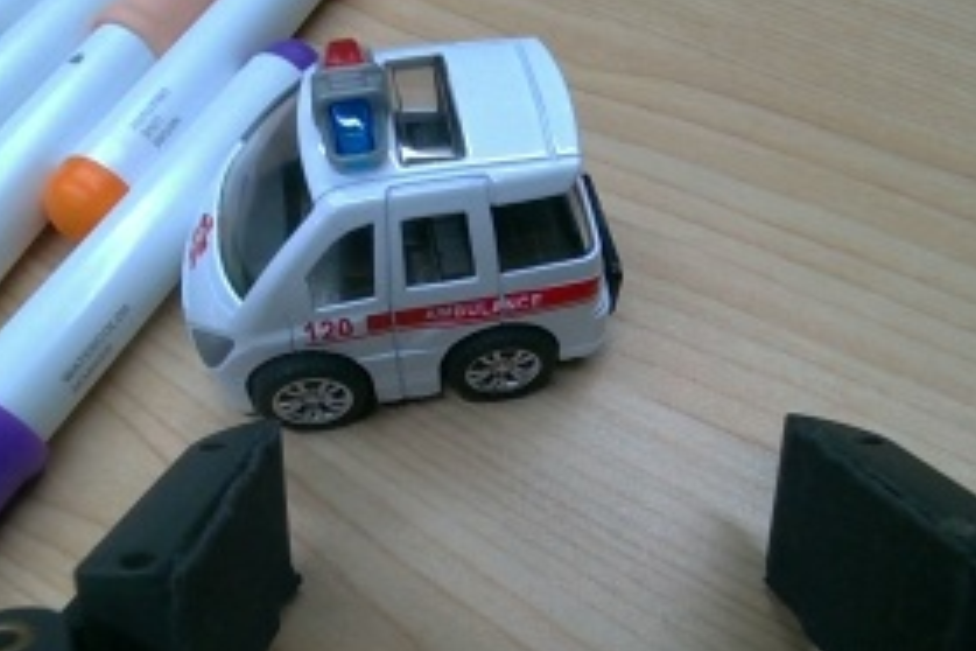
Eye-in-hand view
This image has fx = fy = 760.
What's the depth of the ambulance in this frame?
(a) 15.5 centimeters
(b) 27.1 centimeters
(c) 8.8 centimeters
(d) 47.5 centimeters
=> (c)
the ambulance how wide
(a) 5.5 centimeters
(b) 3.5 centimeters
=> (a)
